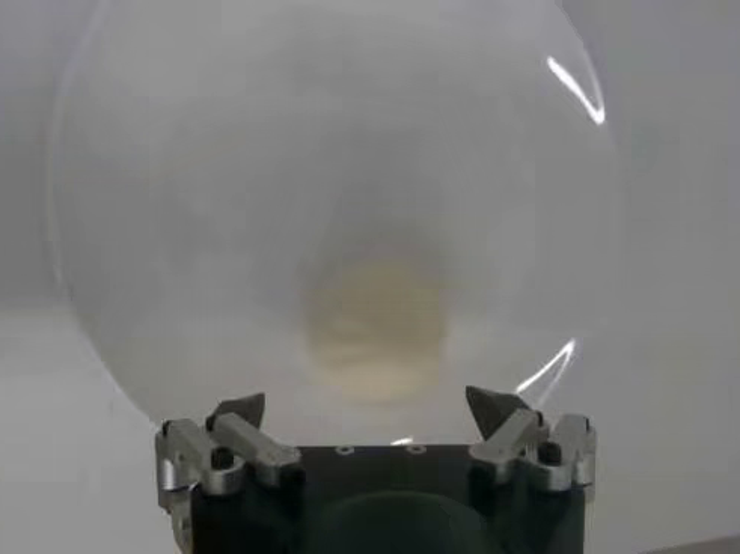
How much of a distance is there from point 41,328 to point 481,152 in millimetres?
259

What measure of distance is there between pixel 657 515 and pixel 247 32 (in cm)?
42.8

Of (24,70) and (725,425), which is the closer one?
(24,70)

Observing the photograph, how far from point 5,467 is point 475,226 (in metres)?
0.287

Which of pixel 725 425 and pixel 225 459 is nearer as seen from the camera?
pixel 225 459

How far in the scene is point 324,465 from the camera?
6.06 inches

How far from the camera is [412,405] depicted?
0.297 m

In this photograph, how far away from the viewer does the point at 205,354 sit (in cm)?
26.2

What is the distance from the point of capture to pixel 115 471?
256 mm

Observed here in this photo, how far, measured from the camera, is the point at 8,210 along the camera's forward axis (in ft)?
0.764

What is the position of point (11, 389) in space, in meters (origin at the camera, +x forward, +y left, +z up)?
(0.238, 0.181, -0.057)

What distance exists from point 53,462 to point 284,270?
0.513 ft

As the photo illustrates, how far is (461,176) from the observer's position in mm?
298

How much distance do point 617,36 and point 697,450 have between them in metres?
0.302

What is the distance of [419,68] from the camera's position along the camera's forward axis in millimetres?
282

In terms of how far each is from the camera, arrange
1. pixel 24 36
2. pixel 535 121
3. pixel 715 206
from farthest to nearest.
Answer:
pixel 715 206
pixel 535 121
pixel 24 36

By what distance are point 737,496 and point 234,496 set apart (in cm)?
42.4

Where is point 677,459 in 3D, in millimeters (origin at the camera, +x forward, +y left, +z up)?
(374, -228, -136)

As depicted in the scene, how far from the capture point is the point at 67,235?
226mm

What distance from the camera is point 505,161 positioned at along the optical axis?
0.304 meters

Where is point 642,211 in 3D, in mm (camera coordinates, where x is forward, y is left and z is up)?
(344, -184, 44)

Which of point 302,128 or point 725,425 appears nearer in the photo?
point 302,128

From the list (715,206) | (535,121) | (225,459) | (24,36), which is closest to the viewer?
(225,459)
